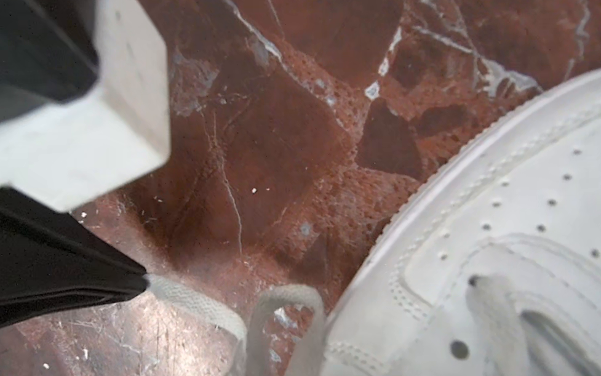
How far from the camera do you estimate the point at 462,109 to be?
0.543 ft

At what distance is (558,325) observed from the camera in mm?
92

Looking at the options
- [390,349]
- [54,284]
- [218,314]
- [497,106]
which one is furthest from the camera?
[218,314]

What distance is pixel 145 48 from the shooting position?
74 mm

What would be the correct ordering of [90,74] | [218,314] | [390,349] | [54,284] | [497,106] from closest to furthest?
[90,74] → [390,349] → [54,284] → [497,106] → [218,314]

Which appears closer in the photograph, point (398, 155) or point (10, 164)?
point (10, 164)

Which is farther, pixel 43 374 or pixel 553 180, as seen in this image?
pixel 43 374

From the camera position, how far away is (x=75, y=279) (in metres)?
0.13

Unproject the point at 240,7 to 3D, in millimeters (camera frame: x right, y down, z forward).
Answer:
(-27, -74, 184)

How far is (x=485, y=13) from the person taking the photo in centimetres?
16.4

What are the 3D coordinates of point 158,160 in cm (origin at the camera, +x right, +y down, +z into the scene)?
(-2.5, -0.4, 7.2)

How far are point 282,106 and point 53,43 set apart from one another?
13.1 centimetres

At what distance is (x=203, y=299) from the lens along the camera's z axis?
18.5cm

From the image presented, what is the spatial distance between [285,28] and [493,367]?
14.1 cm

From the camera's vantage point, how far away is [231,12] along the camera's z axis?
184 mm

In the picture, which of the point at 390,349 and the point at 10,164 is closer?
the point at 10,164

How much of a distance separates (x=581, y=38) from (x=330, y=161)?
0.10m

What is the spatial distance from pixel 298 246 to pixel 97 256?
7.9 centimetres

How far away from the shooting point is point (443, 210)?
0.12 m

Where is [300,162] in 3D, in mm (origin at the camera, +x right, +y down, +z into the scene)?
(-1, -10, 177)

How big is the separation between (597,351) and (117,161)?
0.340ft

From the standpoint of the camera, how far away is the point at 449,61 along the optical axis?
0.546 feet
